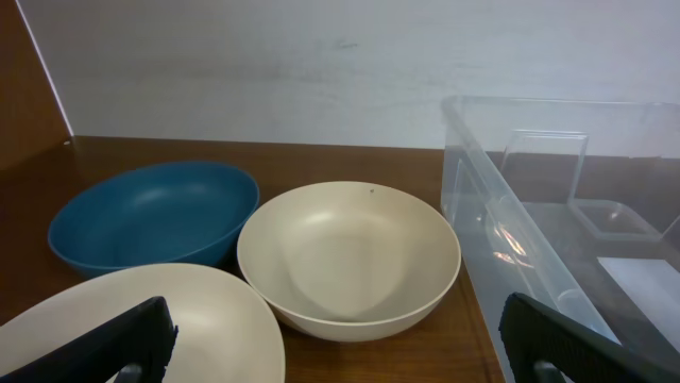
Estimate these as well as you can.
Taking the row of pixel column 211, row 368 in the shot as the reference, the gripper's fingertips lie above it.
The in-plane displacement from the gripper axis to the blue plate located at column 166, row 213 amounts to 21.7 cm left and 13.9 cm down.
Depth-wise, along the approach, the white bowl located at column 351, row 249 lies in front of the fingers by 23.7 cm.
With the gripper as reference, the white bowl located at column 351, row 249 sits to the right.
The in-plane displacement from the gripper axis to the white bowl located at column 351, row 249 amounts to 1.1 cm right and 14.7 cm down.
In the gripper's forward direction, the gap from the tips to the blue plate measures 30.0 cm.
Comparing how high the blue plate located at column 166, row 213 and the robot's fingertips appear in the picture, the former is higher.
